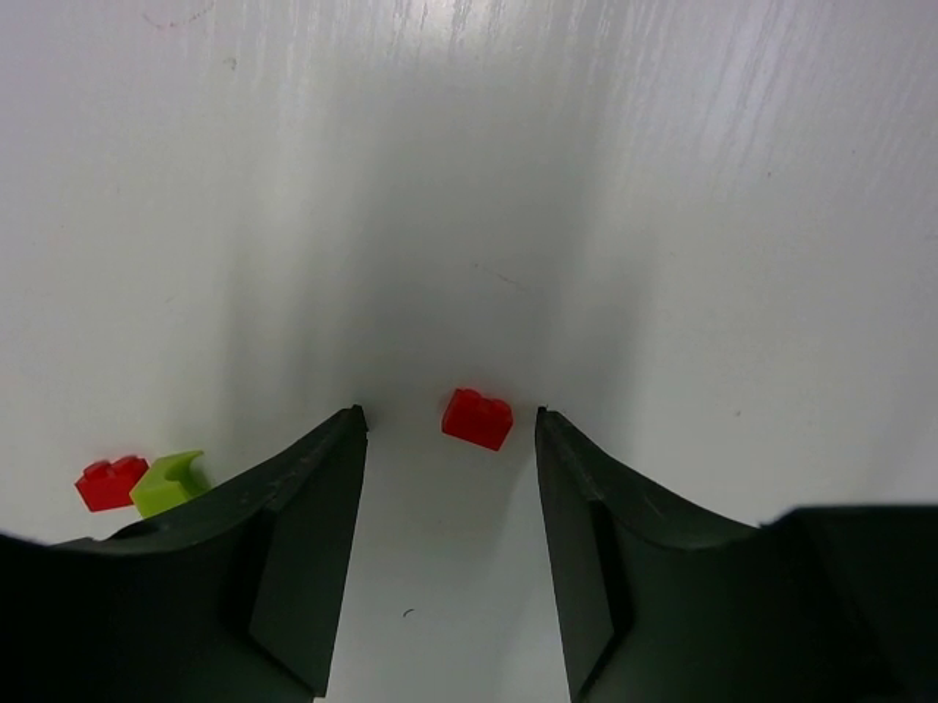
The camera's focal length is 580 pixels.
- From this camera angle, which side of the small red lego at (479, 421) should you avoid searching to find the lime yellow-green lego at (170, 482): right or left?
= right
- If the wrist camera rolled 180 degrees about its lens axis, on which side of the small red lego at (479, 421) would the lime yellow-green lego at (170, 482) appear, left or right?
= right
